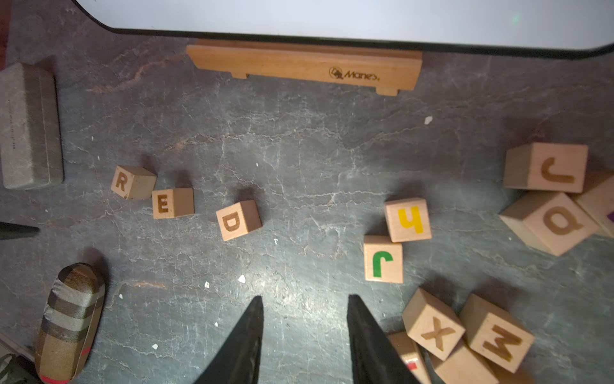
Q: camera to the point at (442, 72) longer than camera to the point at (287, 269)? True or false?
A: false
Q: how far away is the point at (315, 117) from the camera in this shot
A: 8.6 inches
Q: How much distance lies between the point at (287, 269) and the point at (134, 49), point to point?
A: 12.9 inches
